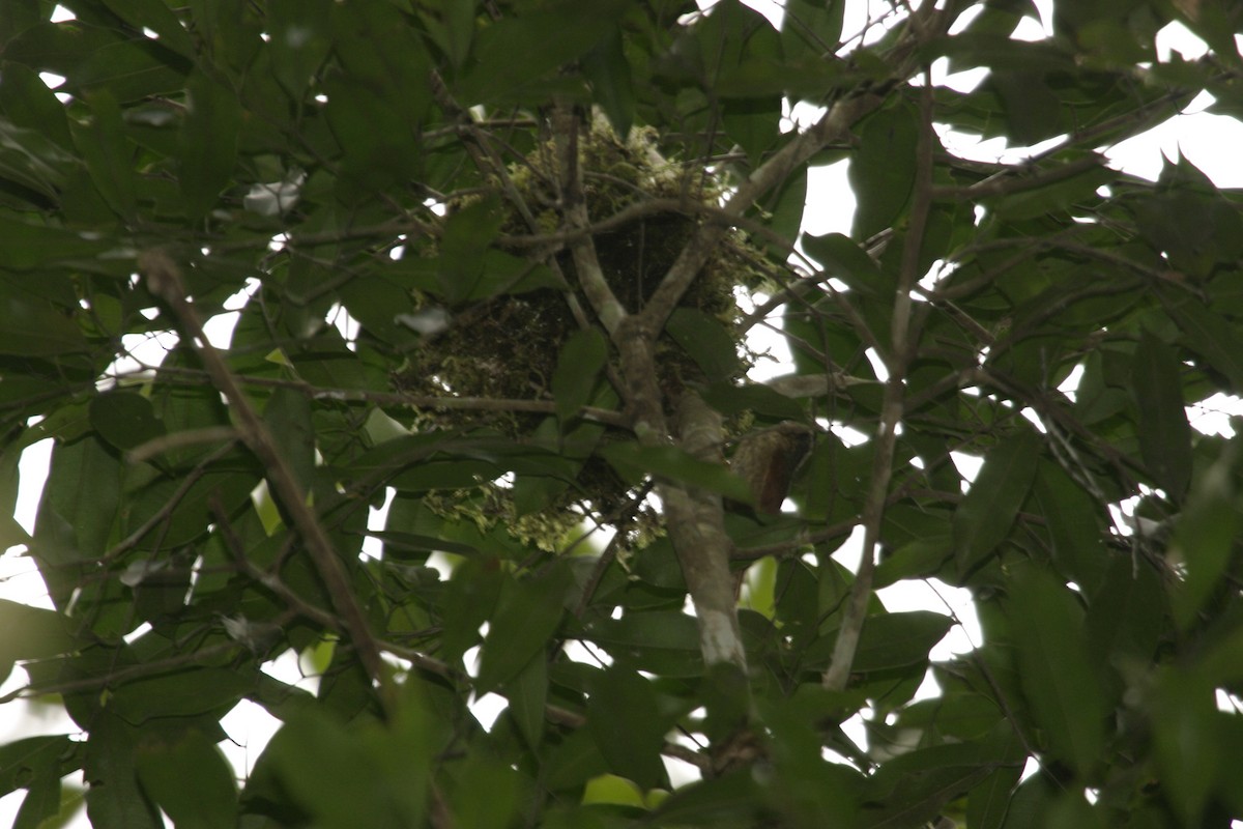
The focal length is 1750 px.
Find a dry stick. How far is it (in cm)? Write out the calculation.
Location: (891, 398)
Endpoints: (841, 686), (926, 69)
Span in pixels = sqrt((926 - 841)^2 + (686 - 69)^2) = 623 px
True span: about 41.3 cm
Depth = focal length * true span / span in pixels = 1750 * 41.3 / 623 = 116.0 cm
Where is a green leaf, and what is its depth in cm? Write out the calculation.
Location: (1058, 668)
Endpoints: (1028, 569), (1088, 776)
Span in pixels = sqrt((1088 - 1028)^2 + (776 - 569)^2) = 216 px
True span: about 11.0 cm
Depth = focal length * true span / span in pixels = 1750 * 11.0 / 216 = 89.1 cm
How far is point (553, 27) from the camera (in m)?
1.130
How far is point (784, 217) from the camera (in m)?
1.524
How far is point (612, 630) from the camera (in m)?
1.329
